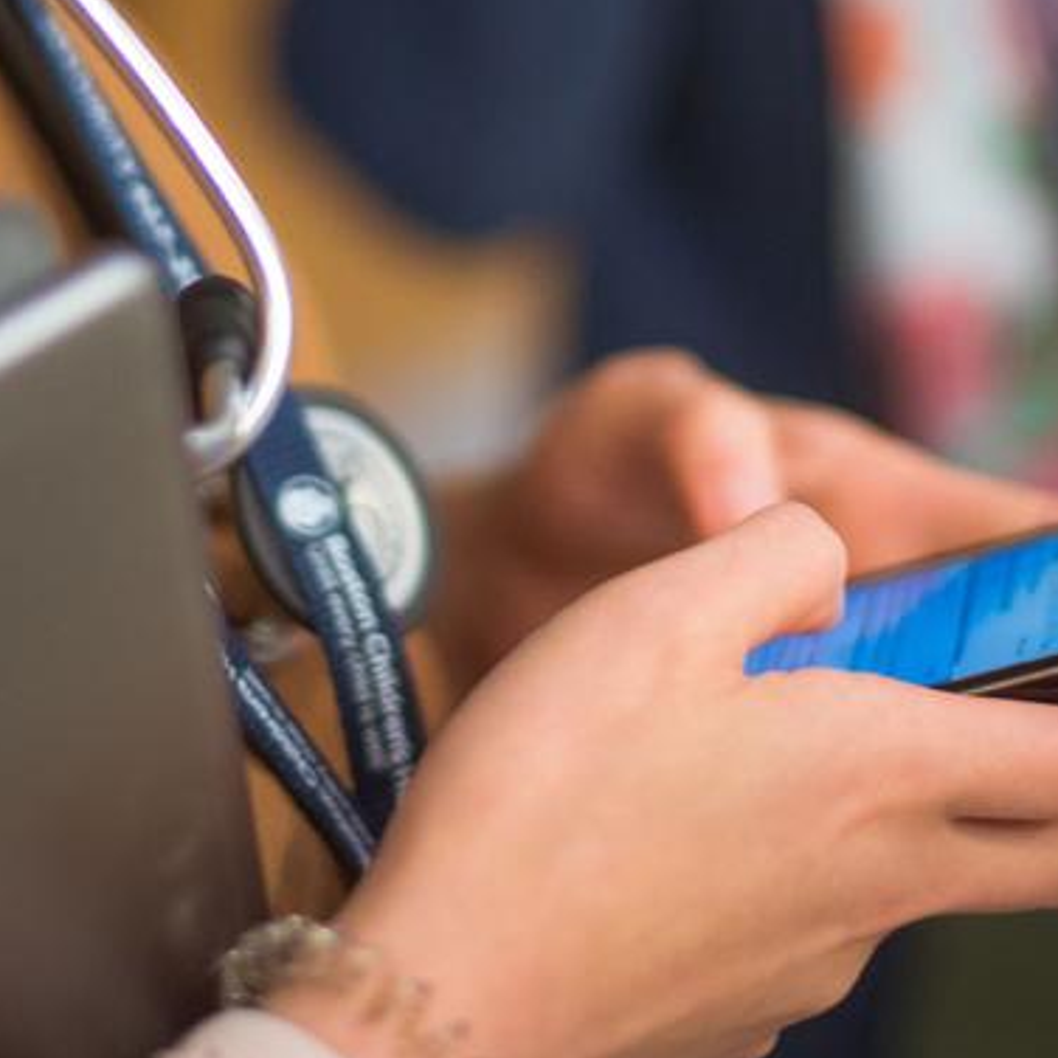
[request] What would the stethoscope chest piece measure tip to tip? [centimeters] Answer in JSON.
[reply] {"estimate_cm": 4.4}
